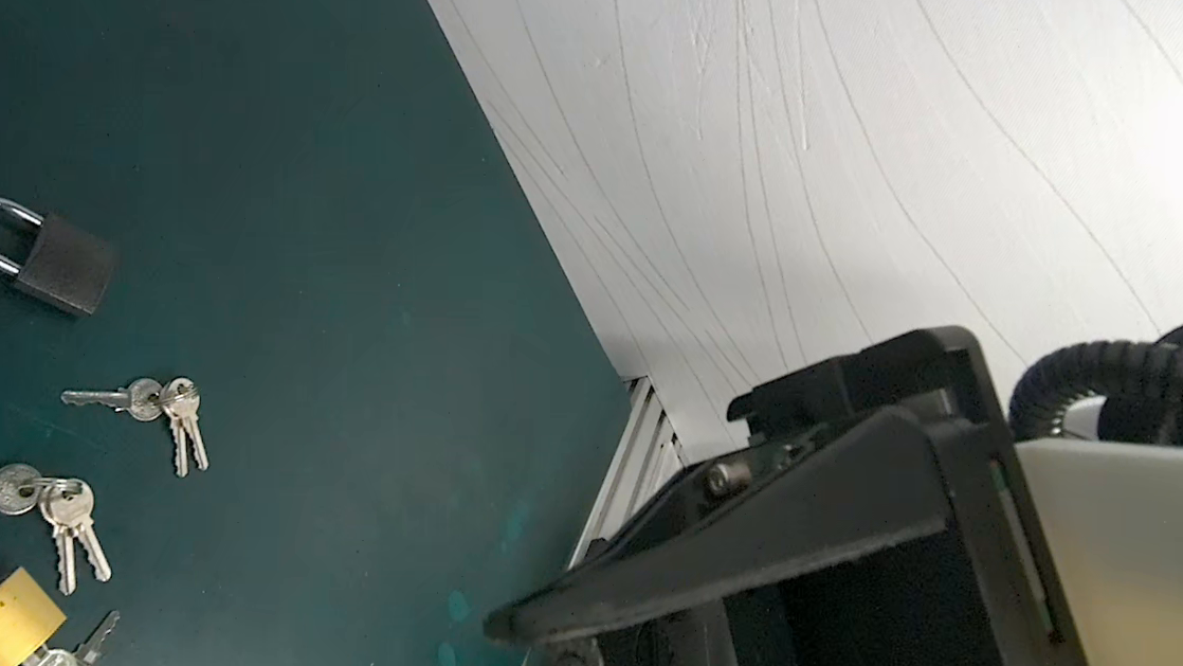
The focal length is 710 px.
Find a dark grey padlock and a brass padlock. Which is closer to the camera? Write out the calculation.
Dark grey padlock: pixel (66, 272), depth ~ 28.3 cm
Brass padlock: pixel (8, 626), depth ~ 24.2 cm
Comparison: 24.2 < 28.3
Answer: brass padlock
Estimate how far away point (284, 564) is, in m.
0.344
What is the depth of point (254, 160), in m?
0.390
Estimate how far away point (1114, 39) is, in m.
0.498
